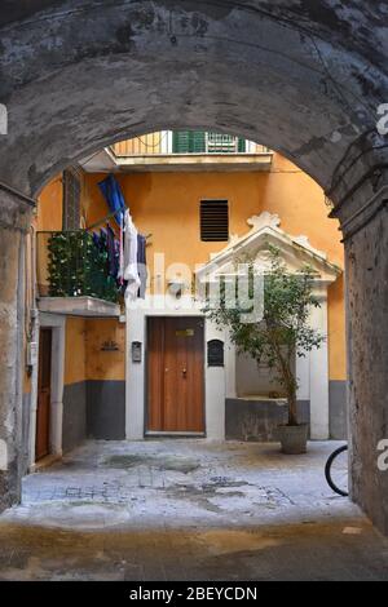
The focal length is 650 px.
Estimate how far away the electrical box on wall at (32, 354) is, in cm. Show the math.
Endpoints: (32, 341), (32, 366)
True size: about 37.4 cm
Size in the image = 366 - 341 = 25 px
Distance from the camera = focal length * true size / size in the image = 650 * 37.4 / 25 = 972.4 cm
